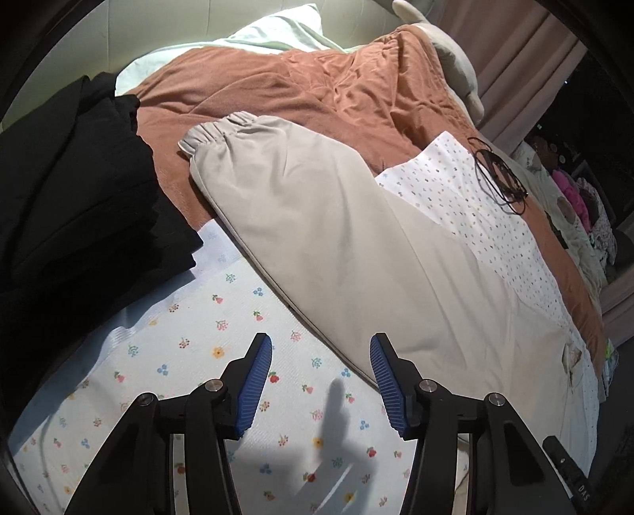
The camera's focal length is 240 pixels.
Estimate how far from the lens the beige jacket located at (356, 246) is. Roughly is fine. 214 millimeters
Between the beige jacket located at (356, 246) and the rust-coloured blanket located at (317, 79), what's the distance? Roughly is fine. 397 millimeters
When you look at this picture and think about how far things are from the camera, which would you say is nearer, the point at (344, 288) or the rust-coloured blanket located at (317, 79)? the point at (344, 288)
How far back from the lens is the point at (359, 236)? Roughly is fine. 221 millimeters
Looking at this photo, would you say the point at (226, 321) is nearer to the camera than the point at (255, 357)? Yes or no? no
